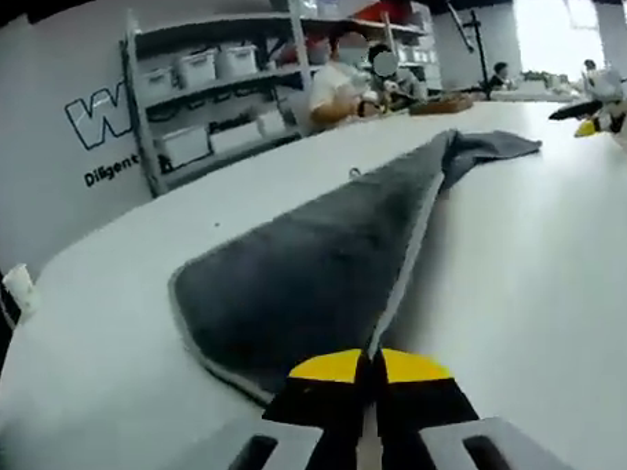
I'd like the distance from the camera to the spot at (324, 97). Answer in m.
1.529 m
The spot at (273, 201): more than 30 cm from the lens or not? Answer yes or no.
yes
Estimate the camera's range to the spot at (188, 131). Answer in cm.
208.6 cm
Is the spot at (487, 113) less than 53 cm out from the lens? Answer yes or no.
no
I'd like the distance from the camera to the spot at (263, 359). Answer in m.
0.187 m
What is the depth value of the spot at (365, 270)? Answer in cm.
24.5 cm
